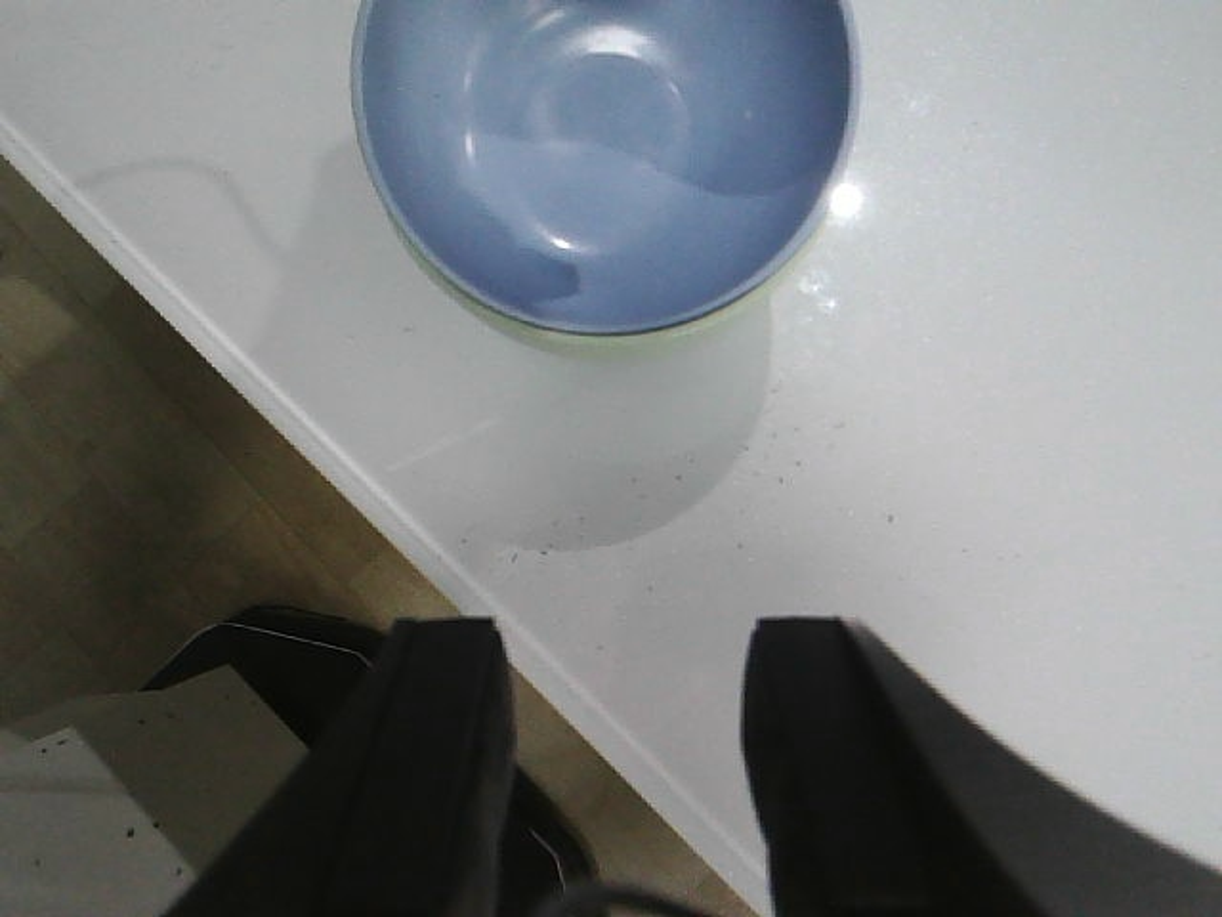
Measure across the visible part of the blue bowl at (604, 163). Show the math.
Actual size ~ 12.6 cm
Edge pixels: (369, 167), (835, 167)
Size in the image = 835 - 369 = 466 px
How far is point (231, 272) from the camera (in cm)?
32.8
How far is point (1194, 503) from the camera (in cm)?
29.2
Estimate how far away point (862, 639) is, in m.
0.10
